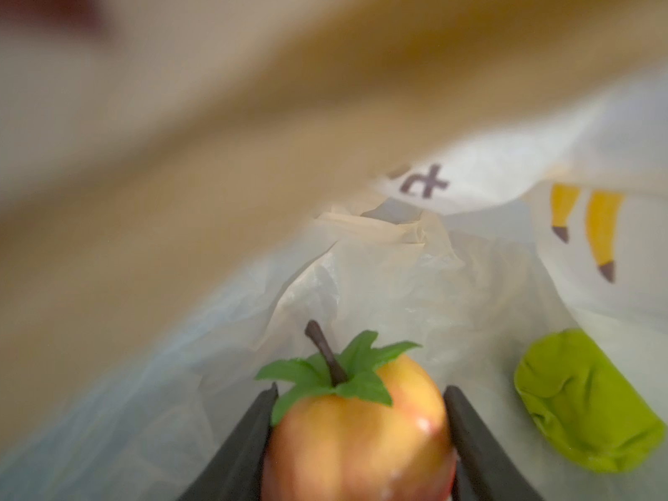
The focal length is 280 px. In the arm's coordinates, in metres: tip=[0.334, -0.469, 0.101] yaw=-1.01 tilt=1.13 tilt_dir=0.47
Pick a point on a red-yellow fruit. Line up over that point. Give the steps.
Red-yellow fruit: at (349, 449)
Going straight down, the gripper lands at: (350, 409)
Offset right in the image ≈ -0.005 m
Offset up in the image ≈ -0.011 m
Image right, in the arm's axes = (cos(yaw), sin(yaw)) = (cos(-1.01), sin(-1.01)) = (0.532, -0.847)
Image up, in the arm's axes = (-sin(yaw), cos(yaw)) = (0.847, 0.532)
Move = offset right × image right + offset up × image up = -0.005 × (0.532, -0.847) + (-0.011) × (0.847, 0.532) = (-0.012, -0.002) m
New position = tip + move = (0.334, -0.469) + (-0.012, -0.002) = (0.322, -0.471) m
Distance to move = √((-0.012)² + (-0.002)²) = 0.012 m
Lined up before the move (within 0.02 m)? 0.012 < 0.02, so yes
